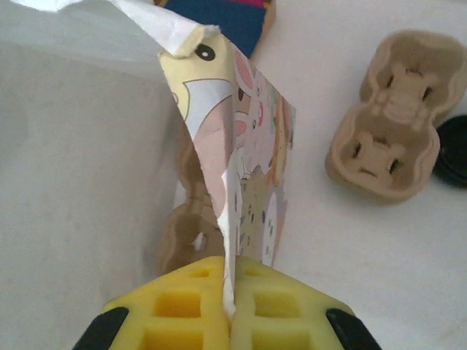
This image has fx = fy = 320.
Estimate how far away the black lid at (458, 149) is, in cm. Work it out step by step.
Real span ≈ 8.7 cm
Opposite edges: (458, 116), (458, 186)
Span in pixels = 186 - 116 = 70 px
Distance = focal length × real span / span in pixels = 320 × 8.7 / 70 = 39.8 cm
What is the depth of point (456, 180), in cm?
37.5
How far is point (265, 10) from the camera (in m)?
0.524
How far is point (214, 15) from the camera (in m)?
0.541
